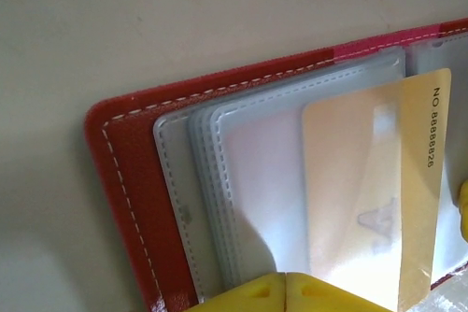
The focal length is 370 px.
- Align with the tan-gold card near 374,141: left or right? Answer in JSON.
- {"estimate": "right"}
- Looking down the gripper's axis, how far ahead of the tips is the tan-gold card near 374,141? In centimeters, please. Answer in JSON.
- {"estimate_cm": 2.1}
